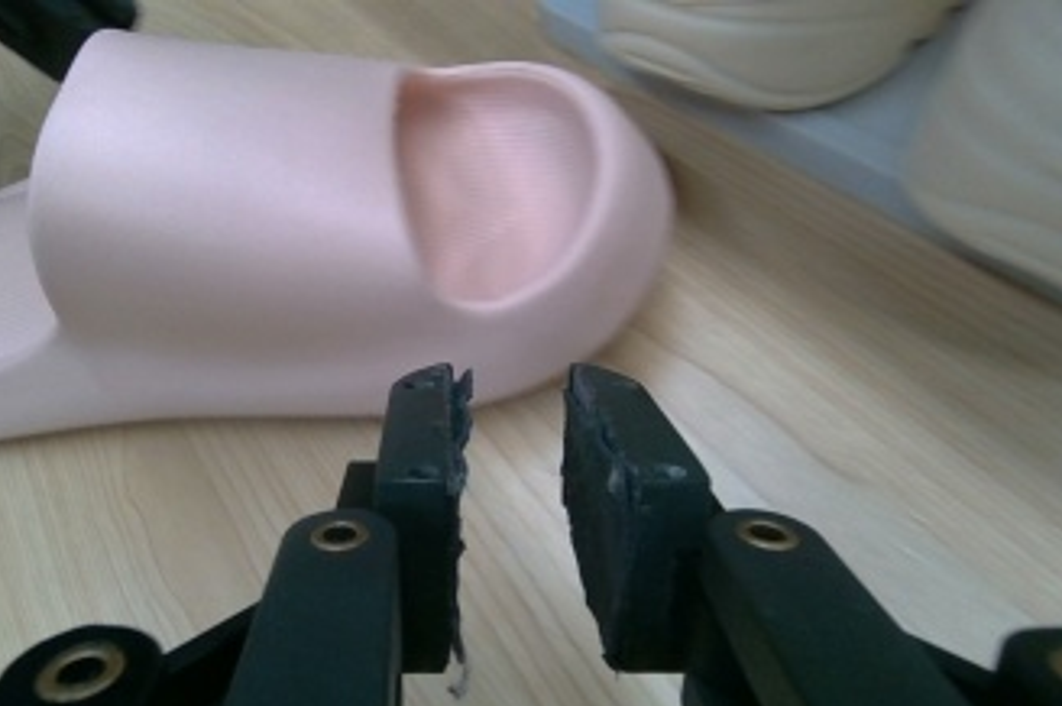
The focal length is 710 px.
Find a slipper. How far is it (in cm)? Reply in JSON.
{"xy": [302, 221], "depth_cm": 15.1}
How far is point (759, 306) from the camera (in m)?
0.18
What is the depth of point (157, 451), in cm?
20.0
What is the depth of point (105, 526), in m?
0.19
